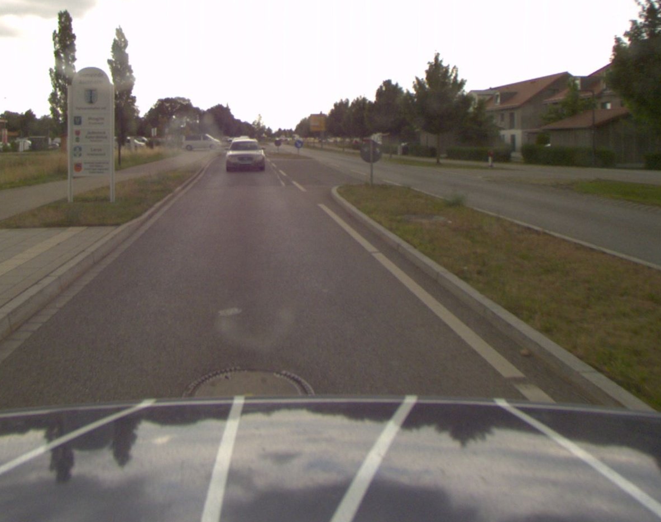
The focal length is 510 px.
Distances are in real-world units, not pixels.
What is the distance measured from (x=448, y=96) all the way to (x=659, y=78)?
65.1 feet

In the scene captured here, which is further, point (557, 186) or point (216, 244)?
point (557, 186)

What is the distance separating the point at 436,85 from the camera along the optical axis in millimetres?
32997

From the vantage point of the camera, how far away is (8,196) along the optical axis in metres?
12.7

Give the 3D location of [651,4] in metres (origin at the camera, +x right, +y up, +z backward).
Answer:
(9.19, 7.48, -15.35)

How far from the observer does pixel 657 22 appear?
15.7m

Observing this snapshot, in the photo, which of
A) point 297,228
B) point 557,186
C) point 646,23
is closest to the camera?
point 297,228

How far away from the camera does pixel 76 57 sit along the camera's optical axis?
54.2 metres

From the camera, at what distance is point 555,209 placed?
12.1 metres

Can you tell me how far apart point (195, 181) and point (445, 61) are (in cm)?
2260

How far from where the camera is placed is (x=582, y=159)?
30466mm

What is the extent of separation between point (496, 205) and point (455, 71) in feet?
80.2

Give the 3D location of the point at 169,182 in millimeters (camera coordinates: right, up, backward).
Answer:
(-5012, 2321, -15018)

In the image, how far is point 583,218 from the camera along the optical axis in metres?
11.0

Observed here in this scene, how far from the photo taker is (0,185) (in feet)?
45.4

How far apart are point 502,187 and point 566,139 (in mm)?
20339

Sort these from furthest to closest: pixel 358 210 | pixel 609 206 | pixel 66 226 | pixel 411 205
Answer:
pixel 609 206 → pixel 411 205 → pixel 358 210 → pixel 66 226

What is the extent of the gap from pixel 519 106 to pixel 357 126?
80.4 ft

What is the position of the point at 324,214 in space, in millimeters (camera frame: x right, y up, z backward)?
(-199, 968, -10520)

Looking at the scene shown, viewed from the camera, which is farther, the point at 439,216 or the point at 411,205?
the point at 411,205

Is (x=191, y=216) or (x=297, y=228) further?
(x=191, y=216)

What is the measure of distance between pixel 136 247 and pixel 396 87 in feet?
136

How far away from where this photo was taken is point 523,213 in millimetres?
11258
